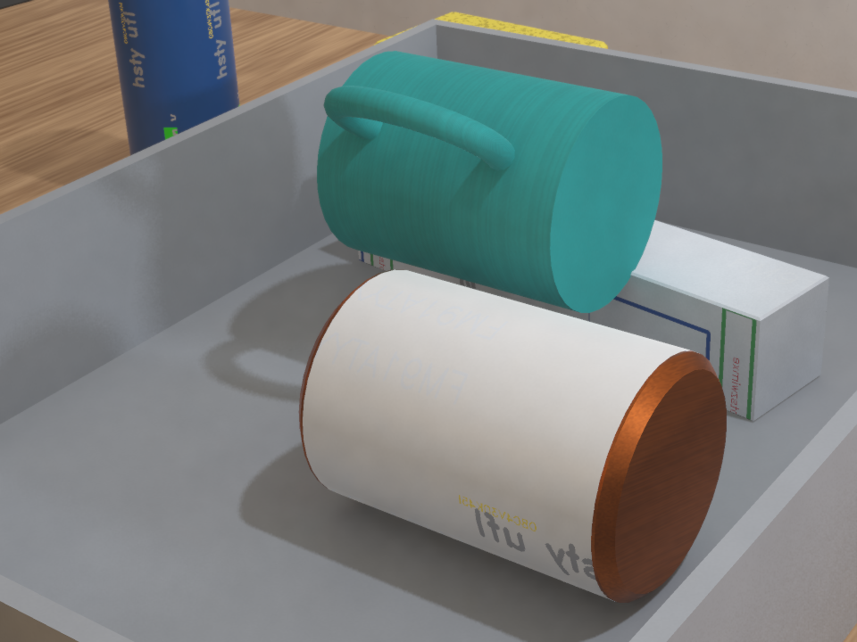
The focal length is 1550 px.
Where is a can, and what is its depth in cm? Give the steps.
Position in the image: (516, 430)
Edges: (314, 343), (711, 498)
Size in pixels = √((711 - 314)² + (498 - 343)²) = 426 px
Real size ≈ 12.7 cm
Depth = focal length · real size / size in pixels = 1550 · 12.7 / 426 = 46.2 cm
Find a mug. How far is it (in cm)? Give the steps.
Position in the image: (501, 194)
Edges: (318, 149), (655, 213)
Size in pixels = √((655 - 318)² + (213 - 149)²) = 343 px
Real size ≈ 12.1 cm
Depth = focal length · real size / size in pixels = 1550 · 12.1 / 343 = 54.7 cm
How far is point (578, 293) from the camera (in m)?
0.52
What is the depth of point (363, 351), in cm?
45.3
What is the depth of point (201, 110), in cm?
69.5
